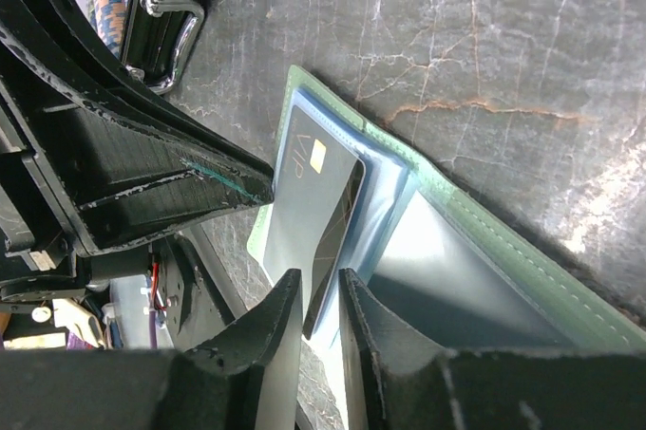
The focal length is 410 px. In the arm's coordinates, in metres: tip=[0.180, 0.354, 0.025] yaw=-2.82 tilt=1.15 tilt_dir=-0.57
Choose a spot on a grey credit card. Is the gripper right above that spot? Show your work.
Grey credit card: at (321, 171)
Going straight down, the gripper lands at: (333, 274)
Error right in the picture ≈ -0.006 m
Error up in the picture ≈ 0.038 m
Picture right, in the arm's axes = (cos(yaw), sin(yaw)) = (cos(-2.82), sin(-2.82)) = (-0.949, -0.316)
Picture up, in the arm's axes = (-sin(yaw), cos(yaw)) = (0.316, -0.949)
Move = error right * picture right + error up * picture up = -0.006 * (-0.949, -0.316) + 0.038 * (0.316, -0.949) = (0.018, -0.034) m
Goal = tip + move = (0.180, 0.354) + (0.018, -0.034) = (0.198, 0.320) m
Distance to move = sqrt(0.018^2 + (-0.034)^2) = 0.038 m
Lined up (within 0.02 m)? 0.038 >= 0.02, so no
